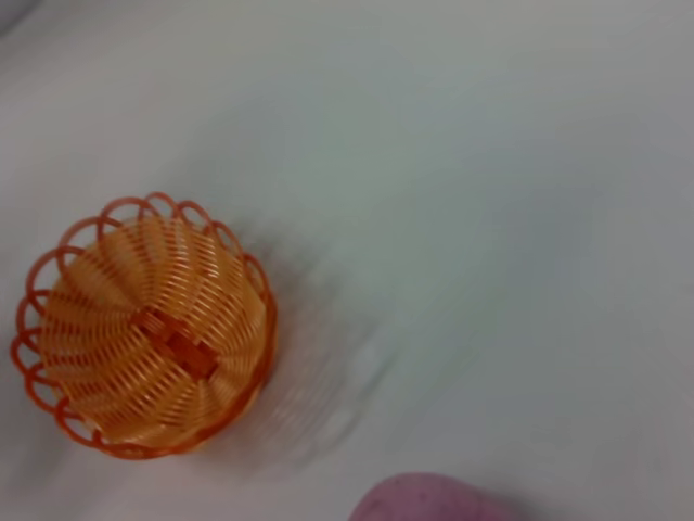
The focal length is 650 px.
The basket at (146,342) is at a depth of 14 inches.
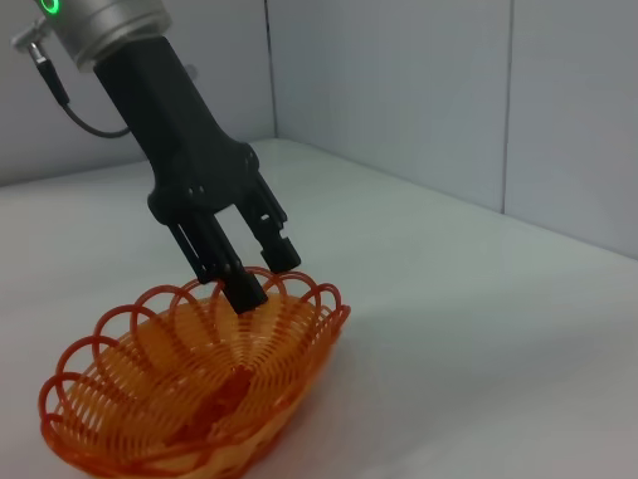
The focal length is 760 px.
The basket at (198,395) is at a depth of 15 inches.
